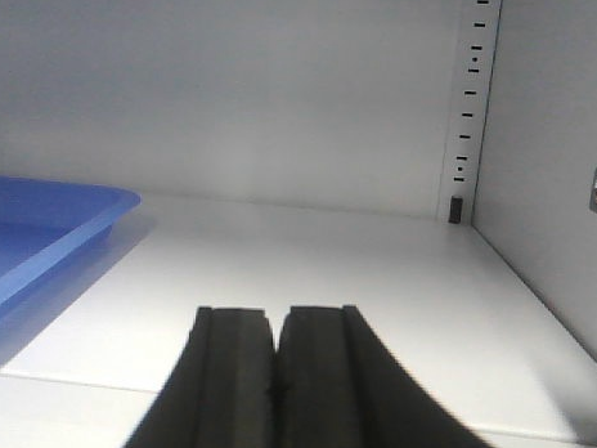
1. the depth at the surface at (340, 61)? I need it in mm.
584 mm
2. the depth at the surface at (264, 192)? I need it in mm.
619 mm
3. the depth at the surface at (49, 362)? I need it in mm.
280 mm
